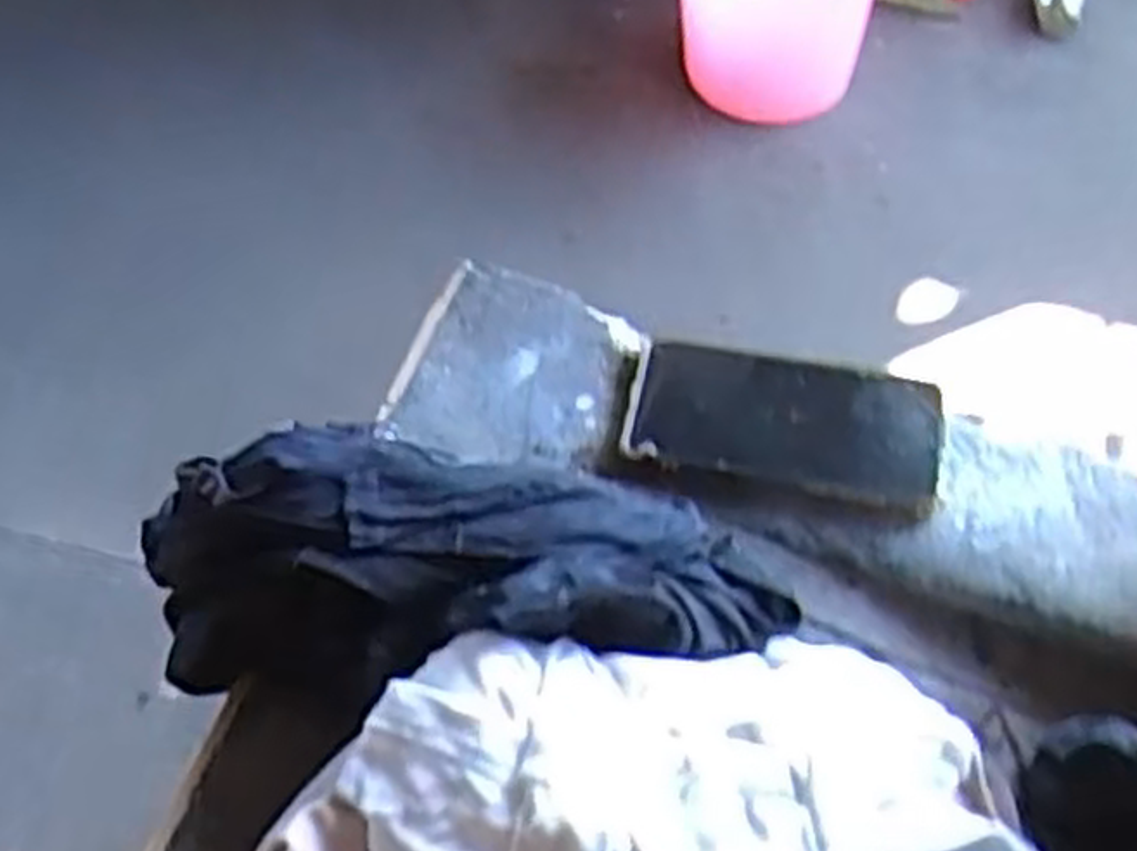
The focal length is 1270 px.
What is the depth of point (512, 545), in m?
0.47
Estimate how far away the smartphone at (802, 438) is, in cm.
61.1
